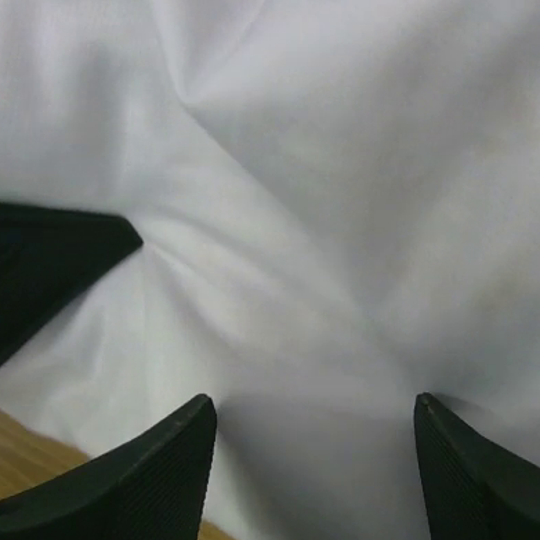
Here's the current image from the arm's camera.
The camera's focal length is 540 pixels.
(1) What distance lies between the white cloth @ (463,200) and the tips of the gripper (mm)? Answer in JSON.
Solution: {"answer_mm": 68}
